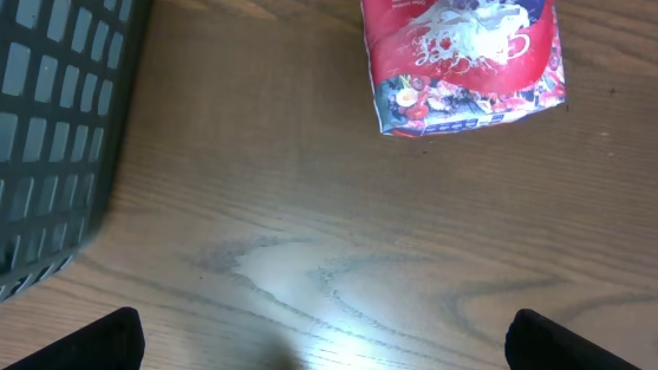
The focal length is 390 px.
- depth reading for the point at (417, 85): 275 mm
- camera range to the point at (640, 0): 322 mm
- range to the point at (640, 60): 323 mm
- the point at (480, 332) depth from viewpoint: 336 mm
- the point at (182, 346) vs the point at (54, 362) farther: The point at (182, 346)
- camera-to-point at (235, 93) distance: 337 mm
